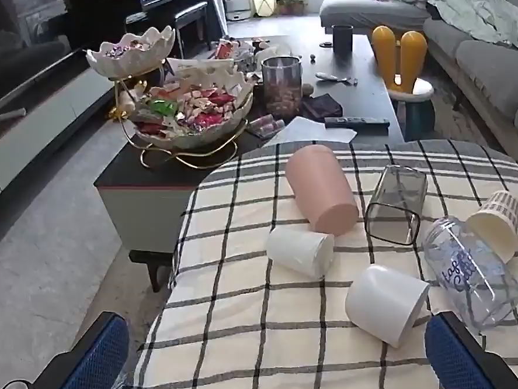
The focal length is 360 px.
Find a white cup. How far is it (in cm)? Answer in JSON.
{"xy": [383, 300], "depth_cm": 30.4}
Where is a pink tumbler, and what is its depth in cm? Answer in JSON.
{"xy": [321, 189], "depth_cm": 42.6}
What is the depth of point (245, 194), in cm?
52.3
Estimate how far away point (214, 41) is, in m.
3.126
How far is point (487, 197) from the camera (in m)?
0.475
